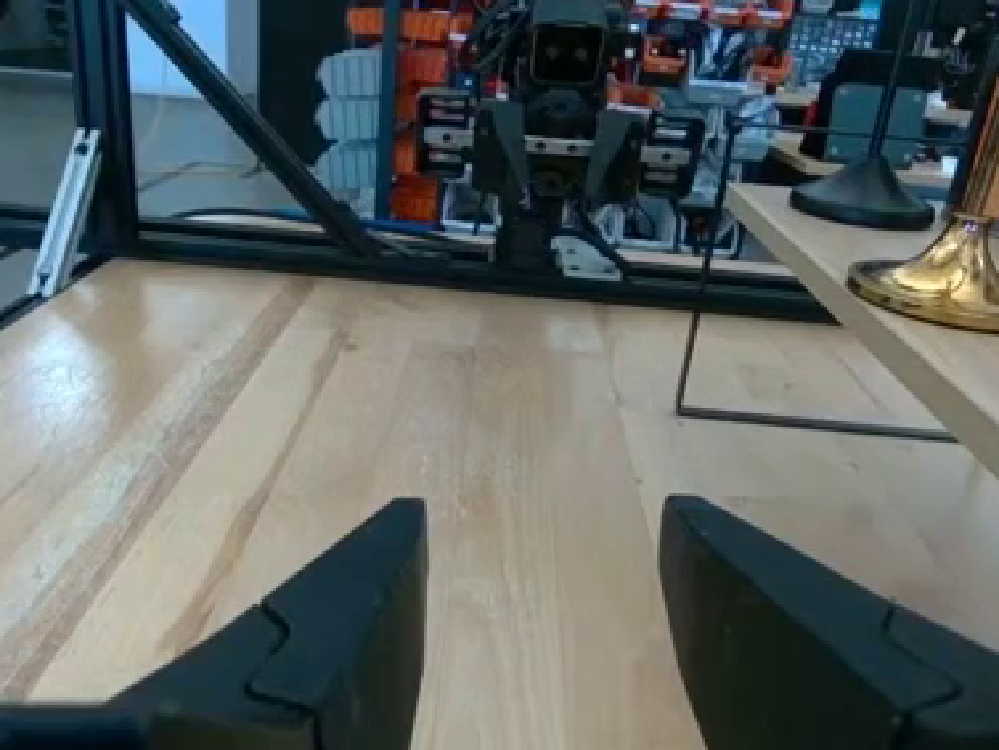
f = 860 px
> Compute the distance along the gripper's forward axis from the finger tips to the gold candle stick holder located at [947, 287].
7.2 inches from the fingertips.
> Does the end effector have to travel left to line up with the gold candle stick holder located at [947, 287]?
Nope.
